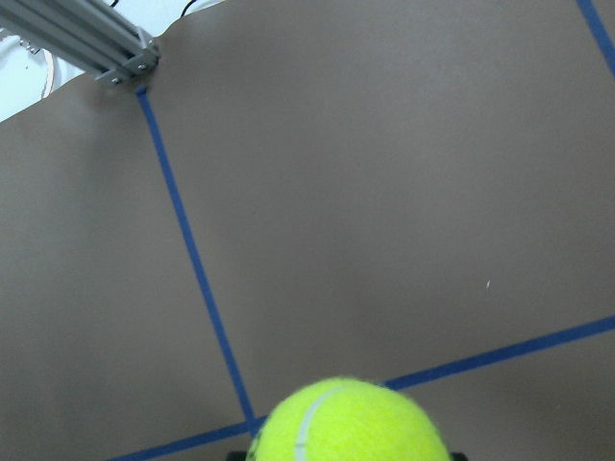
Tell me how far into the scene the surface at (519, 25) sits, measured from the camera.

Looks like 367 mm.

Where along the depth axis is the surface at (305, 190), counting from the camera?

It's roughly 408 mm from the lens.

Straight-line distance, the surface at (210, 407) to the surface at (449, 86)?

The distance is about 363 mm.

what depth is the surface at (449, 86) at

Looks like 379 mm.

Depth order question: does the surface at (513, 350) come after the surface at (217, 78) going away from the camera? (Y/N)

N

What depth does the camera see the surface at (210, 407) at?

Maybe 419 mm.

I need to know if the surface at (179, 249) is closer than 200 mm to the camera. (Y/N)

N

